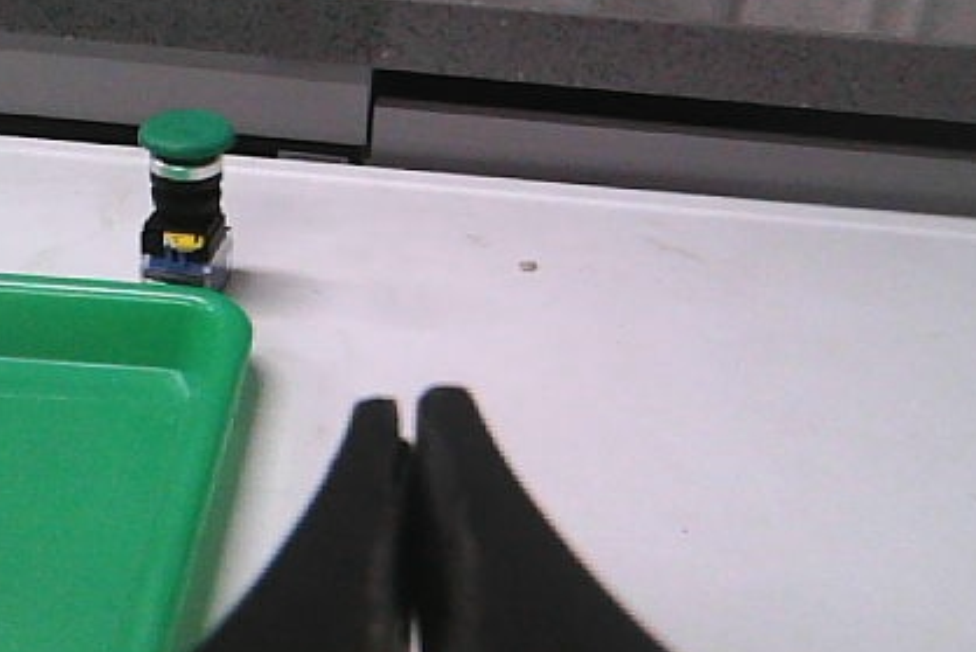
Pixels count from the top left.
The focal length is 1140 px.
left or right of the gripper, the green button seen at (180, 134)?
The green button seen at (180, 134)? left.
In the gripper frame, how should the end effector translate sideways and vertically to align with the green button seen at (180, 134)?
Move 3.7 inches left and 3.1 inches down.
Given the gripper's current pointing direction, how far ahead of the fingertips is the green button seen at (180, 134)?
Around 13.5 inches forward.
